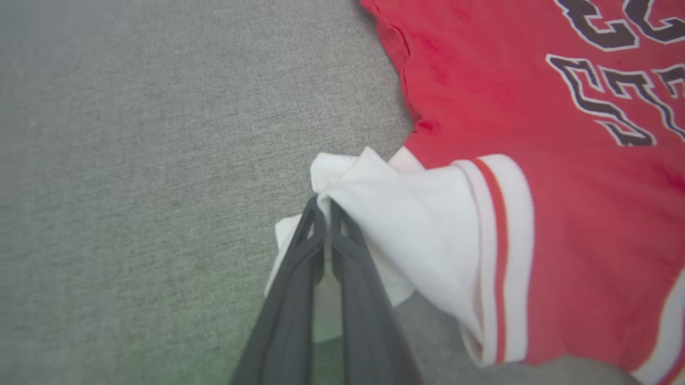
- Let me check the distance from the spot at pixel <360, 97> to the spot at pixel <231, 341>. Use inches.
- Straight line: 4.8 in.
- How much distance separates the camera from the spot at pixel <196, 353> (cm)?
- Maybe 9.3 cm.
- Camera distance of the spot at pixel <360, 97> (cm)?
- Depth: 13.5 cm.
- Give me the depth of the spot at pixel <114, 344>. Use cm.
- Around 9.3 cm.
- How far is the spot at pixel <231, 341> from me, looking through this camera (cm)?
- The spot at pixel <231, 341> sits about 9.4 cm away.
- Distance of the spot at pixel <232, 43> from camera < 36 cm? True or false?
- True.
